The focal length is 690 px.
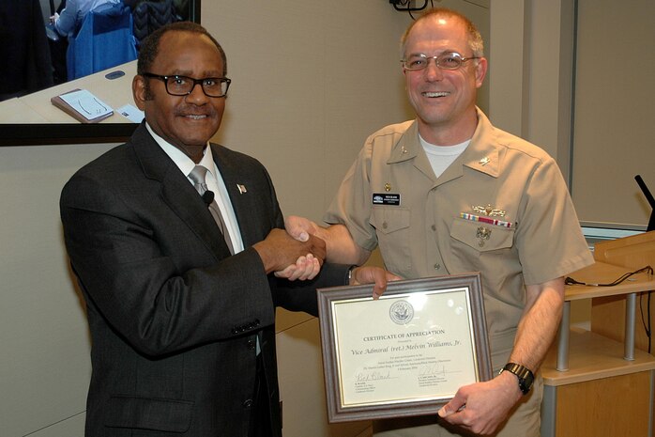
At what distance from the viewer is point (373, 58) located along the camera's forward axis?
4.03 metres

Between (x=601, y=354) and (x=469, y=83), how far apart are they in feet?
6.93

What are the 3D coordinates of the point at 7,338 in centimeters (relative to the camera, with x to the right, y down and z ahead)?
(-94, 35, 204)

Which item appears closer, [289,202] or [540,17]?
[289,202]

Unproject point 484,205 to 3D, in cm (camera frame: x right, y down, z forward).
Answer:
(47, -4, 207)

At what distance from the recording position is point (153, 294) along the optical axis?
1643mm

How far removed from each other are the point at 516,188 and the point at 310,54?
66.9 inches

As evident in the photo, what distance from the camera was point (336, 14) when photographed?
3.64 meters

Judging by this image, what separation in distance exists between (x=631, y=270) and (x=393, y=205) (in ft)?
6.94

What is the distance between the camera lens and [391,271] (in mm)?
2221

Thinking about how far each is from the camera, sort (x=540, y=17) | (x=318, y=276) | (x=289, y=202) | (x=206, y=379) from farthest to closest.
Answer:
(x=540, y=17) → (x=289, y=202) → (x=318, y=276) → (x=206, y=379)

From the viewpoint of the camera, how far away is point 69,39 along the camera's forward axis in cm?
214

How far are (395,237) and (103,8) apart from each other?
119cm

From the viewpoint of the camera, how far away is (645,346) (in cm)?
374

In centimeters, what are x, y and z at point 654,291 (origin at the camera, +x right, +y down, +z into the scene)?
(176, 39, 372)

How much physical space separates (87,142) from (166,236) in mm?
719

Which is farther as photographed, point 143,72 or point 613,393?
point 613,393

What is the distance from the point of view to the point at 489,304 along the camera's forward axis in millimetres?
2072

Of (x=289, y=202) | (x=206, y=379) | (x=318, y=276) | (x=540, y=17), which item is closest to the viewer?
(x=206, y=379)

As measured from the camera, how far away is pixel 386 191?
2.23 meters

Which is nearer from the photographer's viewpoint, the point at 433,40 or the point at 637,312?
the point at 433,40

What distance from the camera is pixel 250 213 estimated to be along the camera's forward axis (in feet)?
6.60

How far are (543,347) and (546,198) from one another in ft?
1.42
